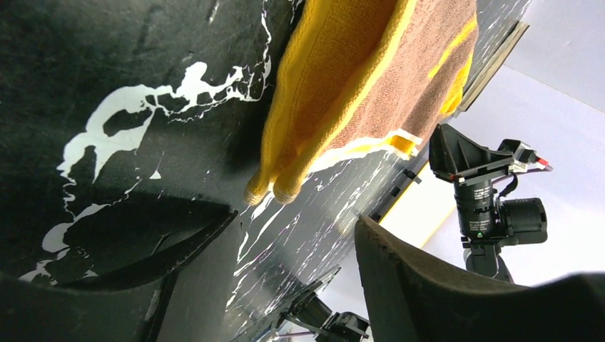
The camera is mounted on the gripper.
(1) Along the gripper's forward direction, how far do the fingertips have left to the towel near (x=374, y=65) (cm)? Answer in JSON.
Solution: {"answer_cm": 1.6}
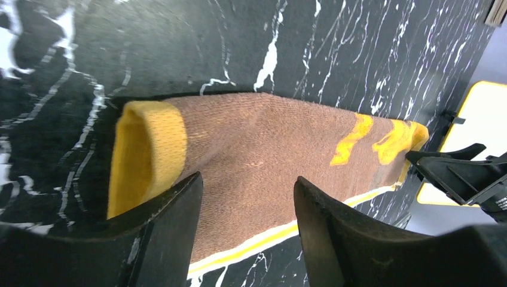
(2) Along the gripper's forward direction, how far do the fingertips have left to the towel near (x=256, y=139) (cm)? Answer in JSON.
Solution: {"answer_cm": 2.7}
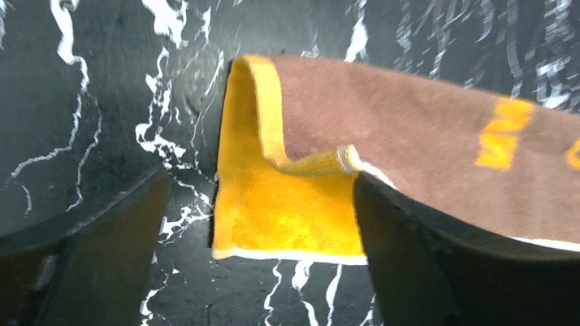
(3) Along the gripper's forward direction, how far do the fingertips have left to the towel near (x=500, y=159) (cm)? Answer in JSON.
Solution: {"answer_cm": 7.8}
